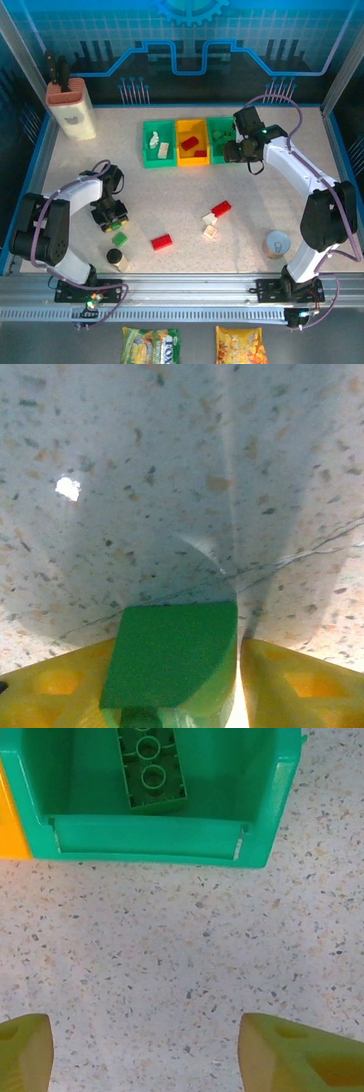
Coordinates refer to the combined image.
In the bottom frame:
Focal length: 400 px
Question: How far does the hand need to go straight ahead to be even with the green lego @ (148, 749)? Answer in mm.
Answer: 162

